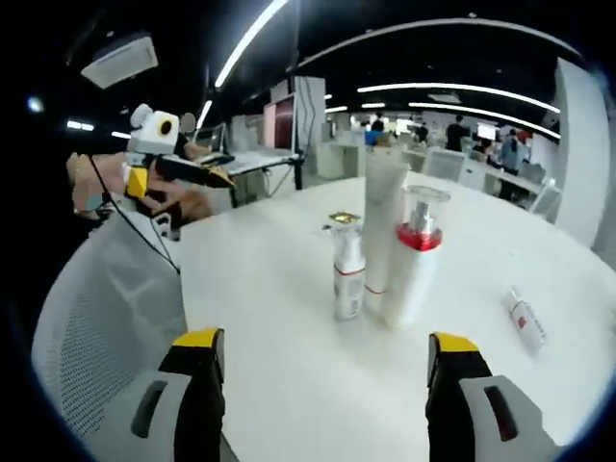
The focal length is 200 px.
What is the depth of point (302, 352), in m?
0.20
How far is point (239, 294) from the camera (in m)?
0.29
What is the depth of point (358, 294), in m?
0.21
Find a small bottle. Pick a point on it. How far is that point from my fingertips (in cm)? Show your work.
Where the fingertips would meet: pixel (336, 321), depth ≈ 12.8 cm
Small bottle: pixel (349, 262), depth ≈ 19.2 cm
Forward = object depth − fingertip depth = 19.2 − 12.8 = 6.4 cm
Right of the fingertips ≈ 1.7 cm
Down from the fingertips ≈ -3.3 cm
Straight-line distance = √(forward² + right² + down²) = √(6.4² + 1.7² + (-3.3)²) = 7.4 cm
